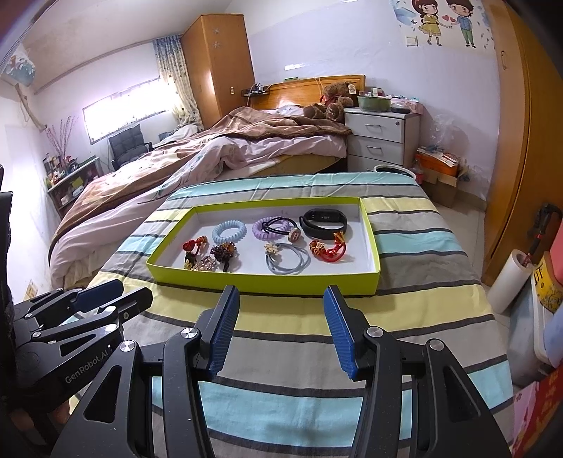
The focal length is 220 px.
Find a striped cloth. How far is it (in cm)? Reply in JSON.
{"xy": [282, 398], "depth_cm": 13.5}
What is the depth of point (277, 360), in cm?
16.4
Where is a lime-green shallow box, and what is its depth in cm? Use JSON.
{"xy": [354, 274], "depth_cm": 18.6}
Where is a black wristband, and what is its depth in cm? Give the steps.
Location: (317, 215)
Edges: (299, 224), (347, 224)
Size in pixels = 347 - 299 = 48 px
Physical size ~ 6.9 cm
Distance from the camera = focal length * physical size / size in pixels = 220 * 6.9 / 48 = 31.6 cm
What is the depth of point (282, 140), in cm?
104.7
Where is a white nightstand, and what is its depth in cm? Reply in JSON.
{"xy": [386, 137], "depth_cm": 103.1}
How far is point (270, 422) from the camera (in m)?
0.118
